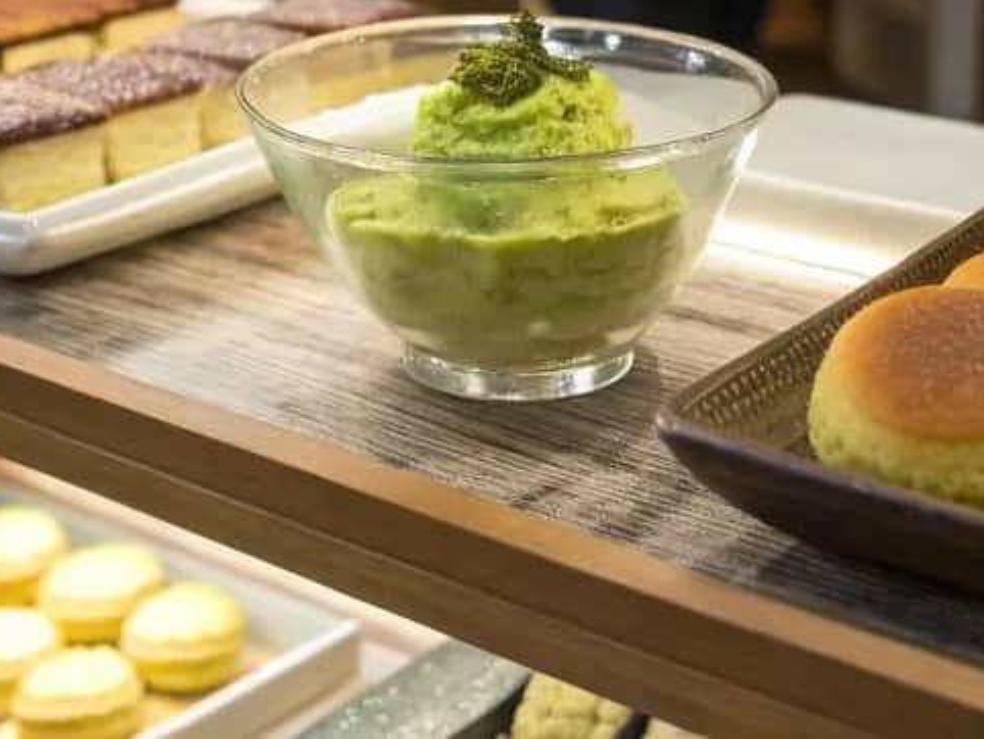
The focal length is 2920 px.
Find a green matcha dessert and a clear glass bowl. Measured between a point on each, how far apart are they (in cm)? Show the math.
Green matcha dessert: pixel (517, 219), depth ≈ 85.5 cm
Clear glass bowl: pixel (505, 221), depth ≈ 85.4 cm
Difference in the image plane ≈ 0.4 cm
Depth difference = 85.5 - 85.4 = 0.1 cm
Total distance = sqrt(difference in the image plane^2 + depth difference^2) = sqrt(0.4^2 + 0.1^2) = 0.4 cm
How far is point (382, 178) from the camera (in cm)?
86.5
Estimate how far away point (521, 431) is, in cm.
84.4
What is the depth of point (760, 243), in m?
1.001
